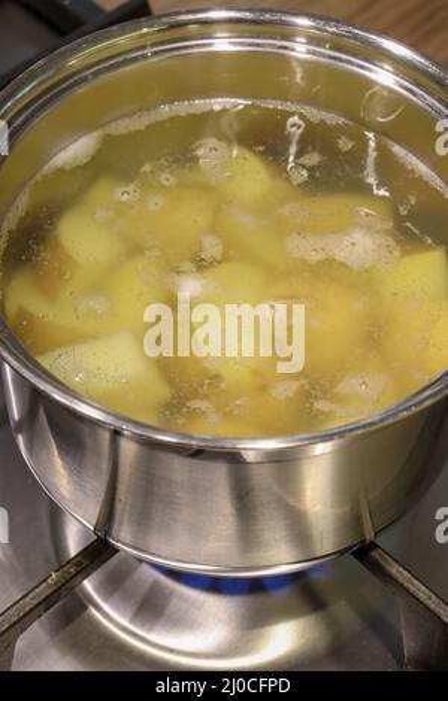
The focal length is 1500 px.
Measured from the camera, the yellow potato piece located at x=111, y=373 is 60 cm away.
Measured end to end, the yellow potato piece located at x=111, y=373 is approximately 5 cm.
